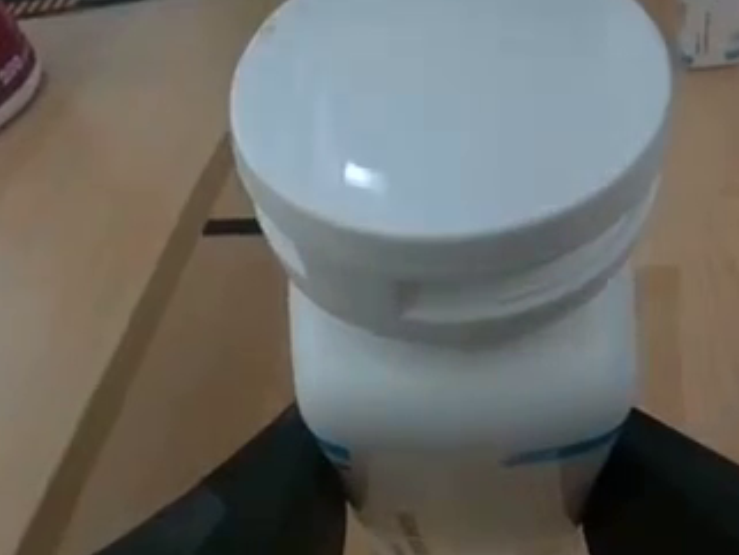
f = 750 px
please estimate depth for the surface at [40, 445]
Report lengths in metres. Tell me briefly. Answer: The surface at [40, 445] sits 0.181 m from the camera.
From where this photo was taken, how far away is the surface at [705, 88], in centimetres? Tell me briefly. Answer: The depth of the surface at [705, 88] is 40.7 cm.
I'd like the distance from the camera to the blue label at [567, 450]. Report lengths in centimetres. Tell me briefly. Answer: From the viewpoint of this photo, the blue label at [567, 450] is 7.9 cm away.
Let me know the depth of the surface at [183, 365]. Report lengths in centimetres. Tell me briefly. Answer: The surface at [183, 365] is at a depth of 38.6 cm.
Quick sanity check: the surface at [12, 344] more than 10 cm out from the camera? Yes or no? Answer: yes
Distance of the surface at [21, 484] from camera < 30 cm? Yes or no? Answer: yes
